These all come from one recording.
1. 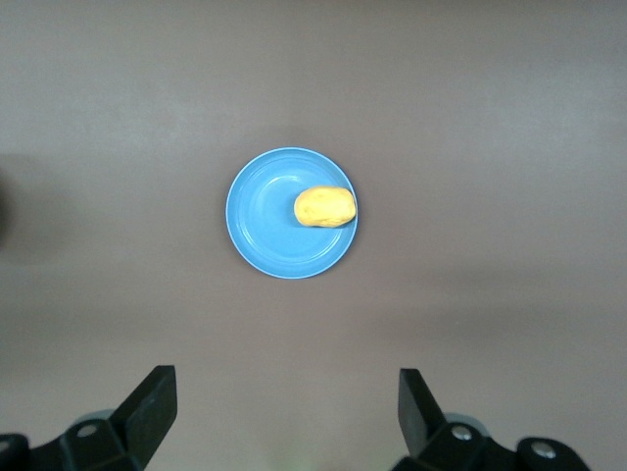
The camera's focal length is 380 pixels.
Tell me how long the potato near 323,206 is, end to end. 3.6 inches
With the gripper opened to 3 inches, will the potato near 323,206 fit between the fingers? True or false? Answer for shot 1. True
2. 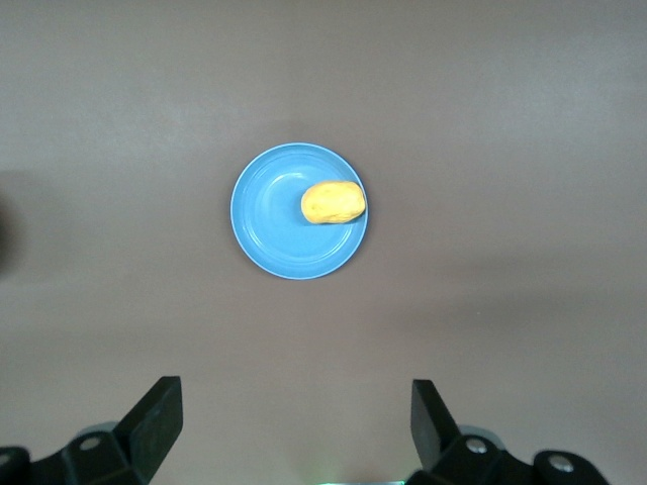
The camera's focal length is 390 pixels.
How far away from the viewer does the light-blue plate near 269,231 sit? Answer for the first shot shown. 23.4 inches
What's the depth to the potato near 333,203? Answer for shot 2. 21.5 inches
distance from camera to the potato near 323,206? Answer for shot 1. 21.6 inches
